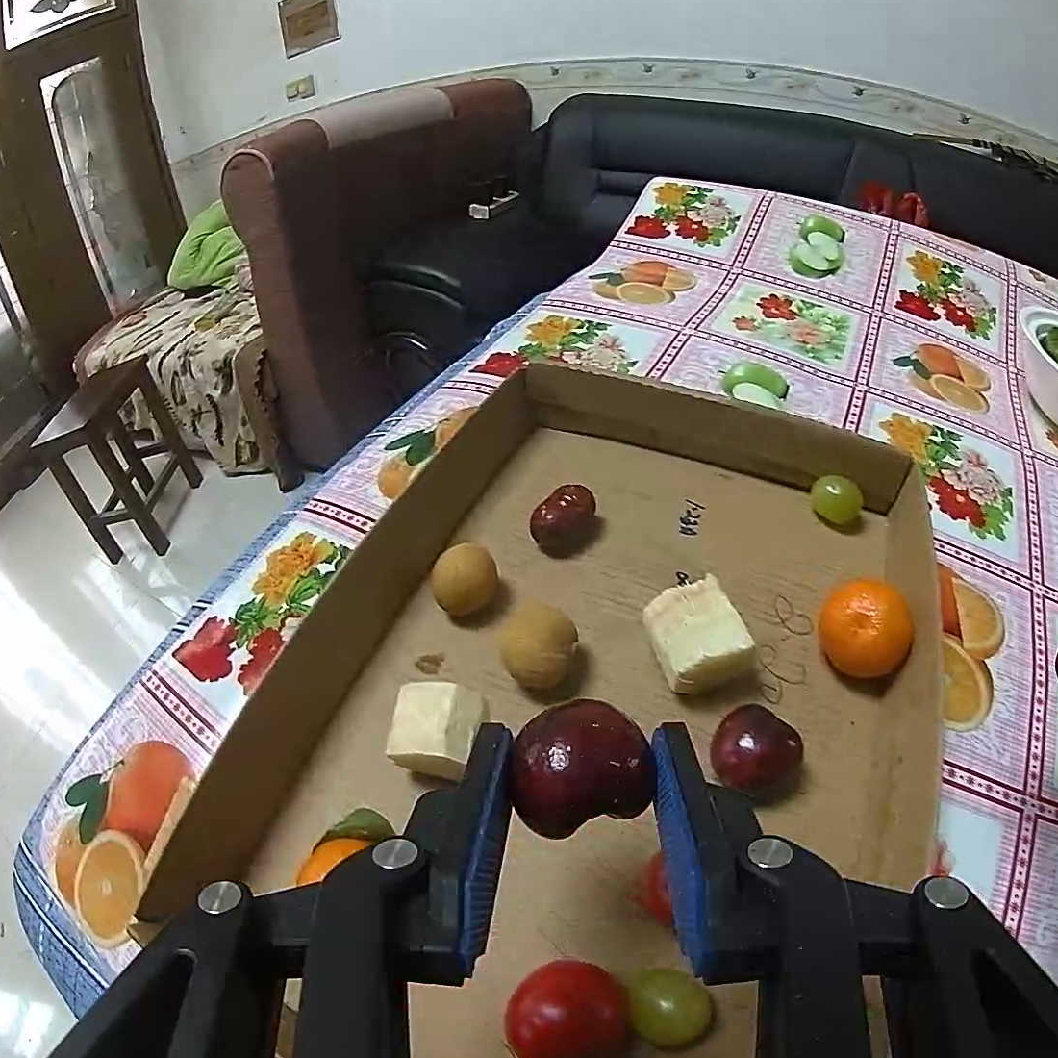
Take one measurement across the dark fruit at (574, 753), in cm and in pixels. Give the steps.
Real size ≈ 2.3 cm
Edge pixels: (560, 704), (594, 819)
Apparent size = sqrt((594 - 560)^2 + (819 - 704)^2) = 120 px
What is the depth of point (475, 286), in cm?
112.7
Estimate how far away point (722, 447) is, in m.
0.28
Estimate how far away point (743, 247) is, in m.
0.44
